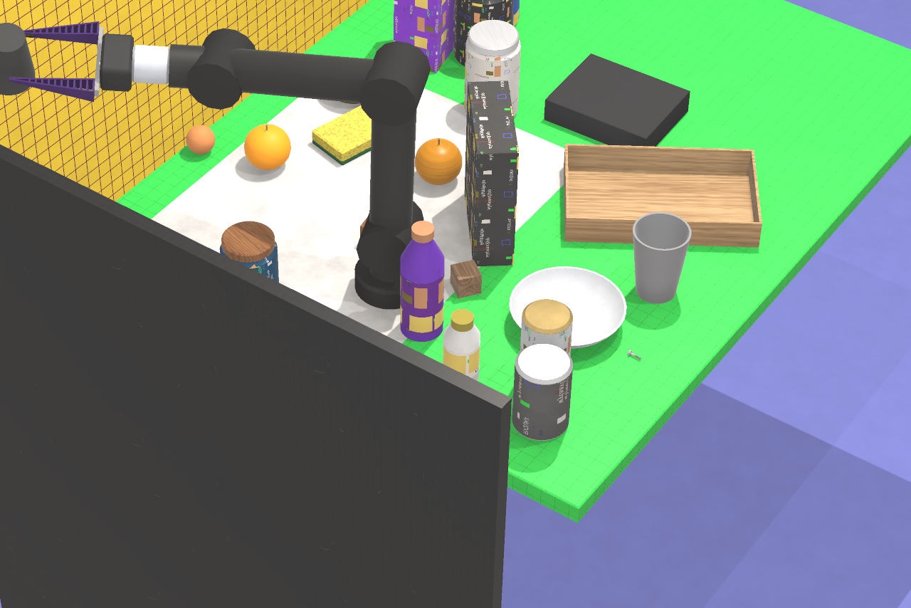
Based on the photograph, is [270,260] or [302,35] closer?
[270,260]

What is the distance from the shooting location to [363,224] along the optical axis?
10.580 feet

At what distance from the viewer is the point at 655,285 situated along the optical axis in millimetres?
3139

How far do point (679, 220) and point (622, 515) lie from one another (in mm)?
1083

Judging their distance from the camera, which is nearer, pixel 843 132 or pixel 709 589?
pixel 843 132

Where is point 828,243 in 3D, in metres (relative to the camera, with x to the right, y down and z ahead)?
(0.756, -0.122, 4.657)

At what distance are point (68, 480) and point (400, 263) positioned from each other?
55.3 cm

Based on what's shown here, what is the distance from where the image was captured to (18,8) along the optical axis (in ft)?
10.846

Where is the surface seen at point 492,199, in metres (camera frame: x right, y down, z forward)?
(0.050, -0.142, 3.134)

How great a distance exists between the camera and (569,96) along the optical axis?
3443 mm

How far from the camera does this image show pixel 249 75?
118.90 inches

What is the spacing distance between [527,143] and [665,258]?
1.343 ft

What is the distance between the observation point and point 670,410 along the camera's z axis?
3029 millimetres

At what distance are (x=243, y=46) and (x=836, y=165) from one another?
0.919 m

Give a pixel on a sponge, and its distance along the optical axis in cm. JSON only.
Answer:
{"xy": [345, 136], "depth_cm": 338.6}

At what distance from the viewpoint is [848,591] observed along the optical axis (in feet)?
13.056

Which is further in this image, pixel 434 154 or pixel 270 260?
pixel 434 154

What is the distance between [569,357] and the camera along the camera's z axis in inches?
115.22

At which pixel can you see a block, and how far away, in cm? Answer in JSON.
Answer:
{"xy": [465, 278], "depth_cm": 314.6}
